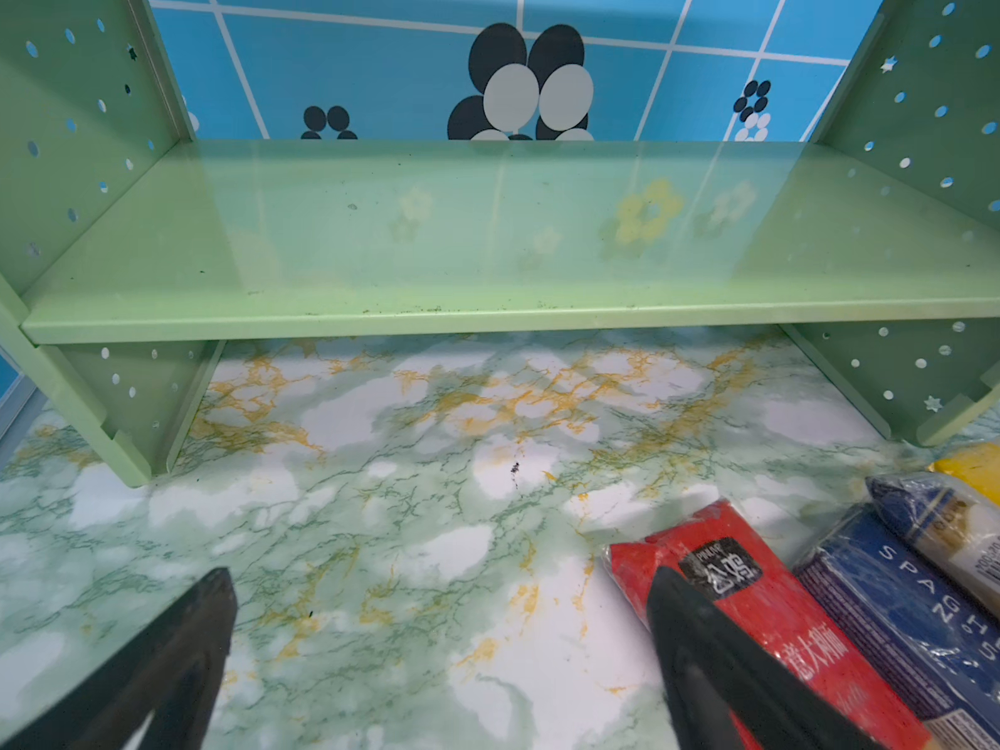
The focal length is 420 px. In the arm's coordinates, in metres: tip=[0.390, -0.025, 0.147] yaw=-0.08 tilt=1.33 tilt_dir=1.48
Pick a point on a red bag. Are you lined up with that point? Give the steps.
Red bag: at (735, 597)
Spot straight below the gripper: (431, 726)
Gap right in the image ~ 0.138 m
Gap up in the image ~ 0.036 m
Image right, in the arm's axes = (cos(yaw), sin(yaw)) = (cos(-0.08), sin(-0.08)) = (0.997, -0.080)
Image up, in the arm's axes = (-sin(yaw), cos(yaw)) = (0.080, 0.997)
Move = gap right * image right + gap up * image up = 0.138 * (0.997, -0.080) + 0.036 * (0.080, 0.997) = (0.140, 0.025) m
Goal = tip + move = (0.390, -0.025) + (0.140, 0.025) = (0.530, 0.000) m
Distance to move = sqrt(0.140**2 + 0.025**2) = 0.142 m
Lined up (within 0.02 m)? 0.142 >= 0.02, so no
